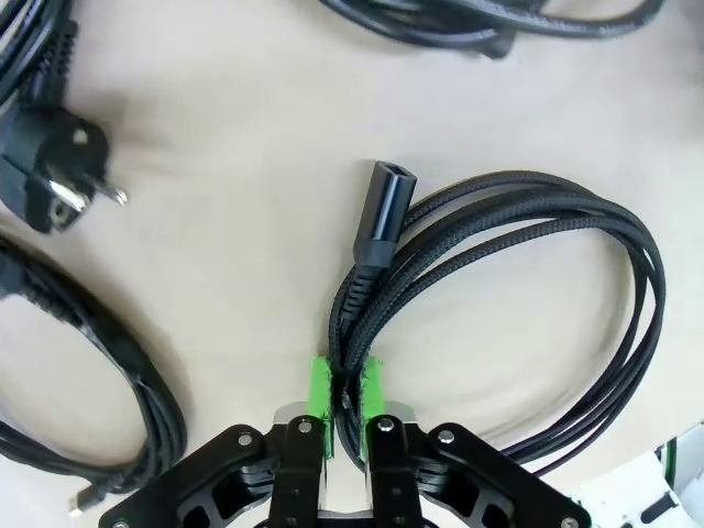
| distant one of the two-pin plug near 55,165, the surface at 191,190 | the surface at 191,190 |
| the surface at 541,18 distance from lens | 0.081 meters |
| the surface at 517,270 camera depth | 0.154 meters |
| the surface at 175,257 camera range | 0.133 meters |
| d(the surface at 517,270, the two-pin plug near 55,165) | 0.168 meters |
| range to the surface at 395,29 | 0.092 meters |
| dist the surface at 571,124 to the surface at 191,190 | 0.139 meters |
